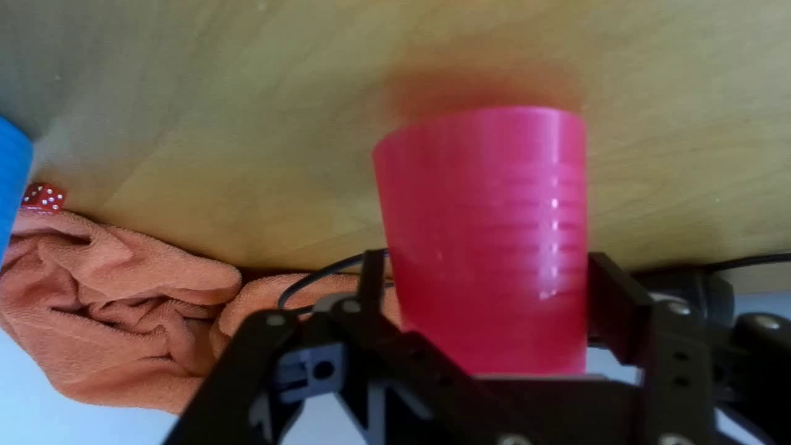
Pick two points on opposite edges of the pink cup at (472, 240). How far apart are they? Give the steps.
Physical size ≈ 6.4 cm
Opposite edges: (387, 242), (585, 239)
Apparent size = sqrt((585 - 387)^2 + (242 - 239)^2) = 198 px
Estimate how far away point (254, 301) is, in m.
0.400
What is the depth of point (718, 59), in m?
0.129
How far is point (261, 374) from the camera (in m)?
0.092
